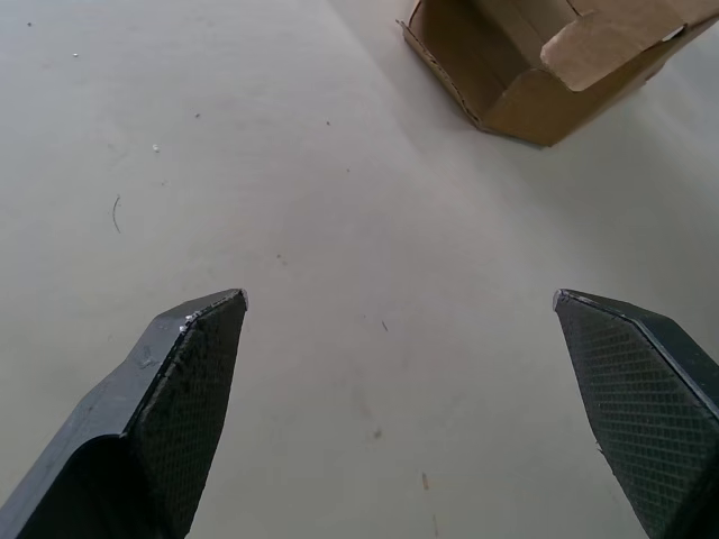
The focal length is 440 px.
Which one is closer to the lens, the point at (452, 163) or the point at (156, 385), in this image?
Of the point at (452, 163) and the point at (156, 385), the shallower in depth is the point at (156, 385).
How far does the point at (413, 162) lie from the point of view of this shot?
The picture puts the point at (413, 162) at a depth of 18.7 cm.
Report the depth value at the point at (565, 321).
From the look of it, the point at (565, 321) is 10.2 cm from the camera.
